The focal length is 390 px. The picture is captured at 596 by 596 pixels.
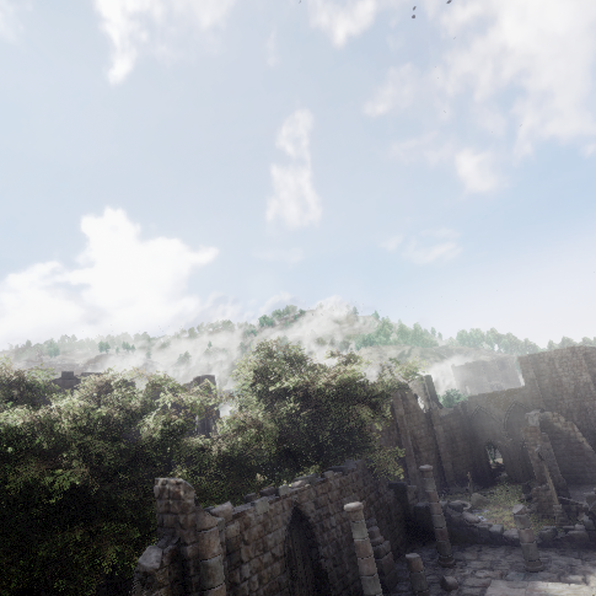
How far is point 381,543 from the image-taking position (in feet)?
54.4

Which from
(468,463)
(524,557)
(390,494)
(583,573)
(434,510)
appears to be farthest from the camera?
(468,463)

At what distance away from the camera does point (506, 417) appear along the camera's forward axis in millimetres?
46027

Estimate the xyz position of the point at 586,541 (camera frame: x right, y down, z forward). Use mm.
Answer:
(12130, 10261, 16680)

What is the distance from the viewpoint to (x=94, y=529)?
12.5 metres

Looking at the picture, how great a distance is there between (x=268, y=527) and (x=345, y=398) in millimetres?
7296

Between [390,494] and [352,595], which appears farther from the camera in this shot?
[390,494]

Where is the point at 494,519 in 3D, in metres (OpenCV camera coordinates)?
(14.31, 16.17, 28.88)

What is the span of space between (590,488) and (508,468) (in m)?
13.5

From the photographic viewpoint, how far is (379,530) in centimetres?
1699

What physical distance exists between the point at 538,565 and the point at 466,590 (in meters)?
3.13

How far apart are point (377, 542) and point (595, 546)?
29.8 feet

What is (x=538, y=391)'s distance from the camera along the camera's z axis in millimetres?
44871

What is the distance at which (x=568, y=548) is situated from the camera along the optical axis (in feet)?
55.9

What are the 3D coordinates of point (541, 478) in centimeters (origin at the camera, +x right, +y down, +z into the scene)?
(1912, 1427, 3112)

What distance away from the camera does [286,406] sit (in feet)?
62.8

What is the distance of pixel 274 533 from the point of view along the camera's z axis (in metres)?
13.2

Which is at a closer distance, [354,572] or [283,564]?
[283,564]

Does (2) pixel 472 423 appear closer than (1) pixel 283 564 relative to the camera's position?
No

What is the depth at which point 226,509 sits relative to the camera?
468 inches

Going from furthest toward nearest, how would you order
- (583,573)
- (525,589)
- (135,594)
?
(583,573), (525,589), (135,594)

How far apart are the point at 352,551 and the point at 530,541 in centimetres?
705

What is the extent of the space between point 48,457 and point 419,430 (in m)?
40.8
